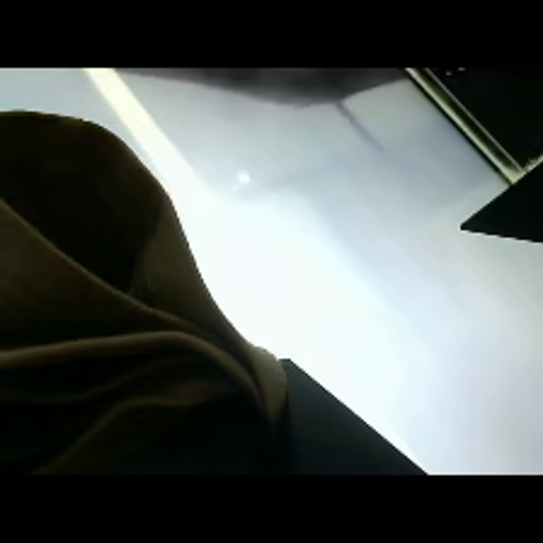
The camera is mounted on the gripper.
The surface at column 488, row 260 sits 575 mm from the camera.
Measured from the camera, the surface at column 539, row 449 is 458 mm away.
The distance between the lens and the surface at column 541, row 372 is 513 mm.
